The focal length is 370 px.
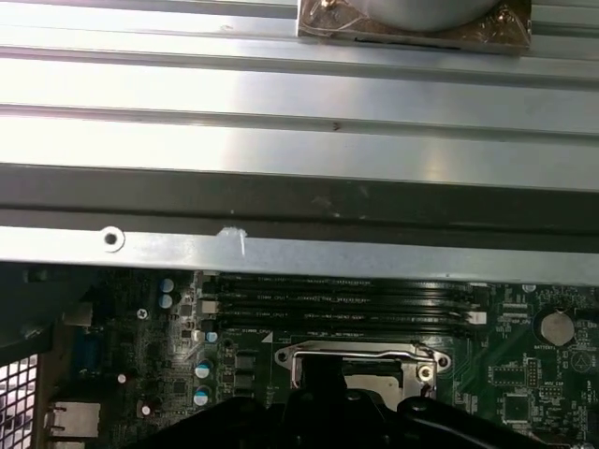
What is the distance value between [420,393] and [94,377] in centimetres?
18.4

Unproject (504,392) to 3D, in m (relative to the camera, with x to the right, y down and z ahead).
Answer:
(0.123, 0.097, 0.217)

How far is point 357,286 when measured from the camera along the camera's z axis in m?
0.217

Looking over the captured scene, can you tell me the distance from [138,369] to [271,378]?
0.251 feet

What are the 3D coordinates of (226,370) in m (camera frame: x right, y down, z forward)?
(-0.040, 0.082, 0.213)

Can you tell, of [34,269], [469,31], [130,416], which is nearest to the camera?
[34,269]

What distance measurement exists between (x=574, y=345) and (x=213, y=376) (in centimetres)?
21.5

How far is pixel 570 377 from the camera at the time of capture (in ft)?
0.718

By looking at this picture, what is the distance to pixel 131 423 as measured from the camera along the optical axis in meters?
0.210

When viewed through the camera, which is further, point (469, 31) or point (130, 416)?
point (469, 31)

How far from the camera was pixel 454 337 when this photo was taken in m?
0.218

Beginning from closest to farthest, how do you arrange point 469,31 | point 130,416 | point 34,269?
1. point 34,269
2. point 130,416
3. point 469,31

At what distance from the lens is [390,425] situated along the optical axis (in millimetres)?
99

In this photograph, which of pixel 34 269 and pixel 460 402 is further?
pixel 460 402

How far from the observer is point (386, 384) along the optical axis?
0.207 metres

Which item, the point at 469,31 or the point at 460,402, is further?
the point at 469,31

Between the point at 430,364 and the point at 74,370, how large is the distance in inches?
7.80

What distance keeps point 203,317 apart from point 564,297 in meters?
0.215

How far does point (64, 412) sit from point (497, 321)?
0.240m

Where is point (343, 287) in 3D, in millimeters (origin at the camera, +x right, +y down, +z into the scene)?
(27, 34, 217)

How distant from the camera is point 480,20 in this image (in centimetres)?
24.7

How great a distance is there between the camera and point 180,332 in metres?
0.214

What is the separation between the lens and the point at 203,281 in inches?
8.38
